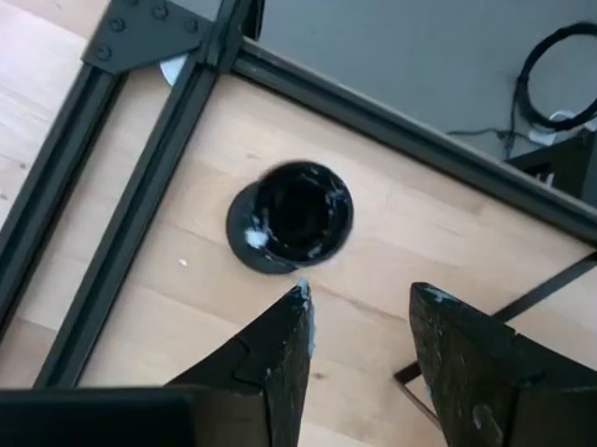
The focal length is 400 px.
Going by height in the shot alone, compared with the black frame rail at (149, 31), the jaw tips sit lower.
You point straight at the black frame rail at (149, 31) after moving 0.120 m left and 0.087 m up.
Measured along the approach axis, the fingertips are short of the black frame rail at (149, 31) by 0.186 m.
